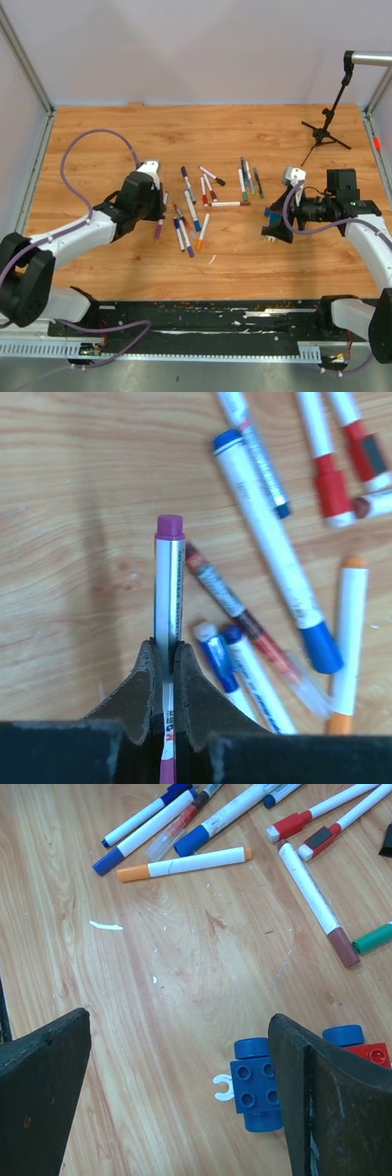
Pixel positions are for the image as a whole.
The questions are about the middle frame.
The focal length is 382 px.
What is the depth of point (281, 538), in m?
0.201
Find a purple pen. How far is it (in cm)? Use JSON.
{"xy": [169, 581], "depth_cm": 12.7}
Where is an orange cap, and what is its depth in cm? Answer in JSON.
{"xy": [339, 723], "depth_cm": 22.5}
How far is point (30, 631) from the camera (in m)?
0.189
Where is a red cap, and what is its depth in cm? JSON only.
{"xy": [329, 490], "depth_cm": 21.0}
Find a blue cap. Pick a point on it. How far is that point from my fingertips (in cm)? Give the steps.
Where the fingertips would meet: pixel (169, 651), depth ≈ 14.9 cm
Blue cap: pixel (322, 648), depth ≈ 21.2 cm
Forward = object depth − fingertip depth = 21.2 − 14.9 = 6.3 cm
Right of the fingertips ≈ 8.4 cm
Down from the fingertips ≈ 0.6 cm
Total distance = √(forward² + right² + down²) = √(6.3² + 8.4² + 0.6²) = 10.5 cm
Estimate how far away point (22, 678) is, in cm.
19.0
